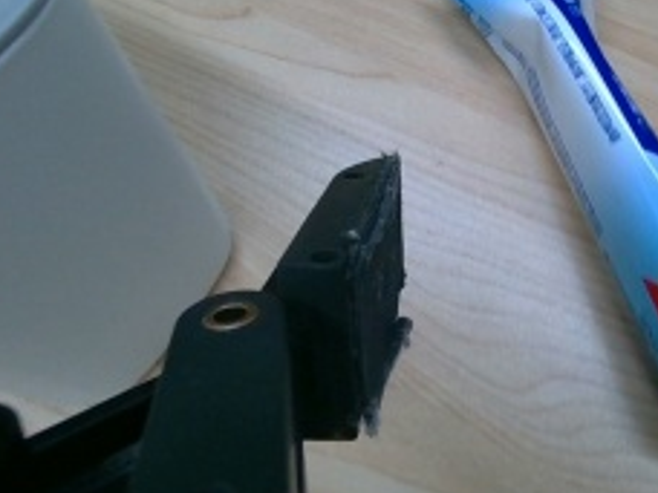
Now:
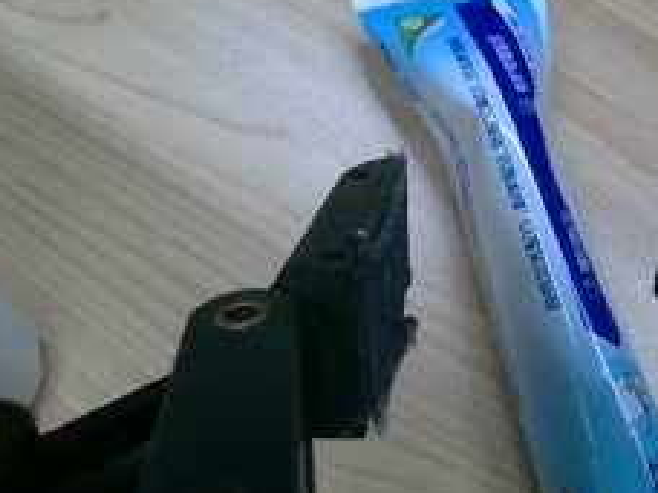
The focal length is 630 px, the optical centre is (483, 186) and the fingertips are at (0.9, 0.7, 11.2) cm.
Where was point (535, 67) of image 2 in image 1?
out of view
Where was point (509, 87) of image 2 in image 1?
[562, 2]
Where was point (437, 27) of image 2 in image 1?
out of view
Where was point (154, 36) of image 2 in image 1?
[286, 21]
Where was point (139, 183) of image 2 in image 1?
[286, 118]
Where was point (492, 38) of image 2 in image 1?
out of view
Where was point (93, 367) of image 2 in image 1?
[266, 245]
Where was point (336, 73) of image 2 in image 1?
[423, 32]
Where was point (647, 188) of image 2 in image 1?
out of view
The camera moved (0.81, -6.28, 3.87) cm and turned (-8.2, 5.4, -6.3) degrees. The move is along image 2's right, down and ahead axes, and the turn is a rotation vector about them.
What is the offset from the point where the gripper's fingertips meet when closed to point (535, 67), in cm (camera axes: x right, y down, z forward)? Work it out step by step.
Same point in image 1: out of view, so can't triangulate
Depth ≈ 17.0 cm
Right of the camera = (x − centre x) × depth / focal length = (535 − 483) × 17.0 / 630 = 1.4 cm
Down from the camera = (y − centre y) × depth / focal length = (67 − 186) × 17.0 / 630 = -3.2 cm
From the fingertips = (right, down, depth) − fingertips = (1.4, -3.2, 17.0) − (0.9, 0.7, 11.2) = (0.5, -3.9, 5.8) cm
Between the fingers? no
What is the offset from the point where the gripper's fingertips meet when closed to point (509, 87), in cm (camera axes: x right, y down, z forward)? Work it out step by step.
Same point in image 1: (562, 2)
Lens distortion: small
Without the rotation = (562, 2) rotated by (8.2, -5.4, 6.3) degrees = (530, -91)
Parallax in y = -91 − 87 = -178 px
Pixels from centre = -91 − 186 = -277 px
Depth = (focal length × move down − pixels from centre × move ahead) / parallax = (630 × (-6.28) − (-277) × 3.87) / (-178) = (-3956.4 − (-1071.99)) / (-178) = -2884.41 / (-178) = 16.2 cm
Right of the camera = (x − centre x) × depth / focal length = (509 − 483) × 16.2 / 630 = 0.7 cm
Down from the camera = (y − centre y) × depth / focal length = (87 − 186) × 16.2 / 630 = -2.5 cm
From the fingertips = (right, down, depth) − fingertips = (0.7, -2.5, 16.2) − (0.9, 0.7, 11.2) = (-0.2, -3.2, 5.0) cm
Between the fingers? no
